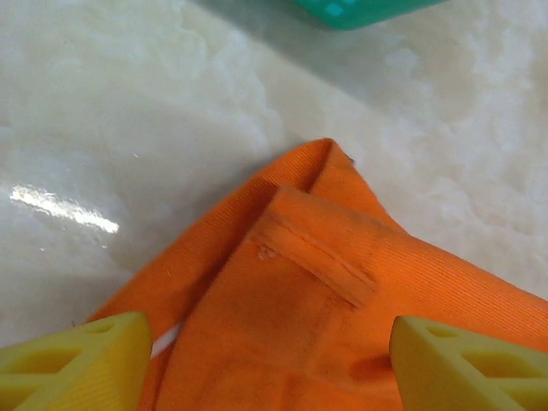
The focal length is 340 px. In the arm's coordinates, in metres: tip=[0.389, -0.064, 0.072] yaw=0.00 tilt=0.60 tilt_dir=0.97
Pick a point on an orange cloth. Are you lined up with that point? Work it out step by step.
Orange cloth: pixel (288, 284)
Going straight down, the gripper lands at: (242, 307)
Offset right in the image ≈ 0.015 m
Offset up in the image ≈ 0.009 m
Image right, in the arm's axes = (cos(yaw), sin(yaw)) = (cos(0.00), sin(0.00)) = (1.000, 0.000)
Image up, in the arm's axes = (-sin(yaw), cos(yaw)) = (0.000, 1.000)
Move = offset right × image right + offset up × image up = 0.015 × (1.000, 0.000) + 0.009 × (0.000, 1.000) = (0.015, 0.009) m
Target = tip + move = (0.389, -0.064) + (0.015, 0.009) = (0.404, -0.055) m
Length of the move = √(0.015² + 0.009²) = 0.017 m
Lined up (within 0.02 m)? 0.017 < 0.02, so yes
